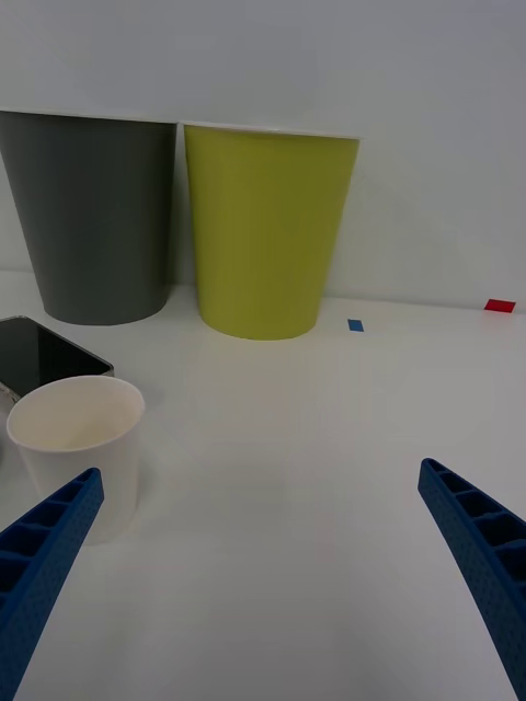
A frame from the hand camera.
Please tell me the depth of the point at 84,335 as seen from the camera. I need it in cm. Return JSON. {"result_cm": 49.7}
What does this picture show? It shows a white tabletop with two bins at the back, a white cup and a dark flat device on the left, and blue gripper fingers at the lower edges.
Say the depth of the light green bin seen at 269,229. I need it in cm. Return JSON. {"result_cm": 44.8}
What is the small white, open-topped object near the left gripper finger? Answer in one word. Cup
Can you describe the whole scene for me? A dark grey bin and a yellow-green bin stand side by side against a pale wall on a white surface. In front of them on the left are a white cup and a flat, dark, shiny object that looks like a phone. Two blue gripper fingers reach in from the lower corners, and small blue and red patches are visible towards the back right.
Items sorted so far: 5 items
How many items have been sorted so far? So far, 5 items have been sorted.
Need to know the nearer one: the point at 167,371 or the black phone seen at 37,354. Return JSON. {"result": "black phone seen at 37,354"}
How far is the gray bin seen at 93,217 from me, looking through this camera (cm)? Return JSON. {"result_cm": 45.0}
